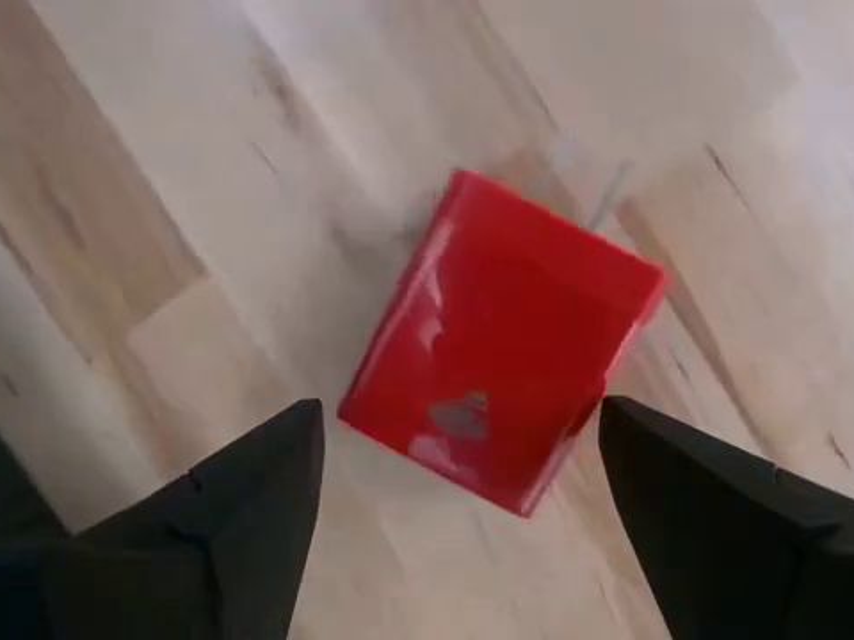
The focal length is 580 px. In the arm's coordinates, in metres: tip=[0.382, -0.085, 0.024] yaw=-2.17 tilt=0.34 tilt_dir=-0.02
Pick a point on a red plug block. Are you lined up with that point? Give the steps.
Red plug block: at (523, 303)
Spot straight below the gripper: (474, 418)
Gap right in the image ≈ 0.008 m
Gap up in the image ≈ 0.021 m
Image right, in the arm's axes = (cos(yaw), sin(yaw)) = (cos(-2.17), sin(-2.17)) = (-0.564, -0.826)
Image up, in the arm's axes = (-sin(yaw), cos(yaw)) = (0.826, -0.564)
Move = gap right × image right + gap up × image up = 0.008 × (-0.564, -0.826) + 0.021 × (0.826, -0.564) = (0.013, -0.018) m
Target = tip + move = (0.382, -0.085) + (0.013, -0.018) = (0.395, -0.103) m
Length of the move = √(0.013² + (-0.018)²) = 0.022 m
Lined up (within 0.02 m)? 0.022 ≥ 0.02, so no
